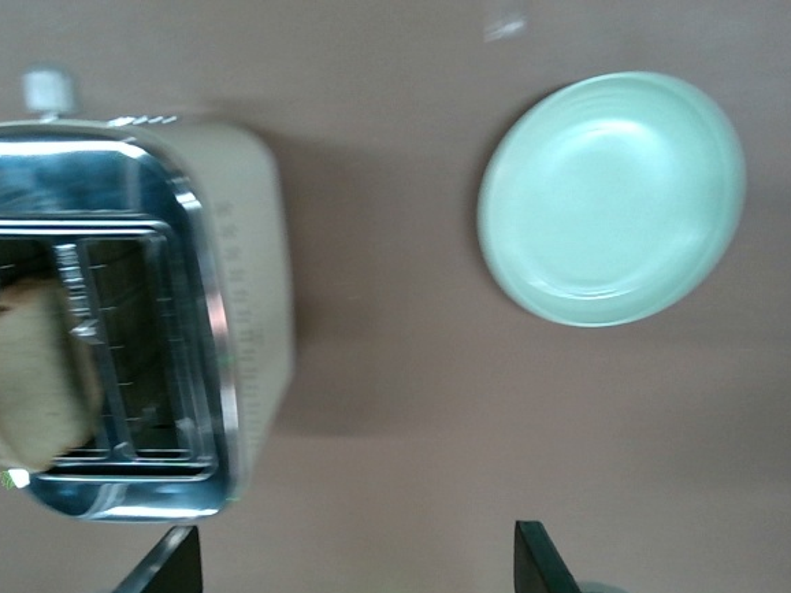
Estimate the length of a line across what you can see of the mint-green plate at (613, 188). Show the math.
True size ≈ 19.9 cm
Edge pixels: (612, 74), (612, 323)
Size in pixels = 323 − 74 = 249 px
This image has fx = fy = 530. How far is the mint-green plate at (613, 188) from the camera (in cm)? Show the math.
Distance from the camera = focal length × true size ÷ size in pixels = 530 × 19.9 ÷ 249 = 42.4 cm
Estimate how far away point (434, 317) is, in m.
0.48
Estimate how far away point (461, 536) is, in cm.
58.4
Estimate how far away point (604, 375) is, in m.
0.50
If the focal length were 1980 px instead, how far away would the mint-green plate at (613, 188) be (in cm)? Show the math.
Distance from the camera = focal length × true size ÷ size in pixels = 1980 × 19.9 ÷ 249 = 158.2 cm
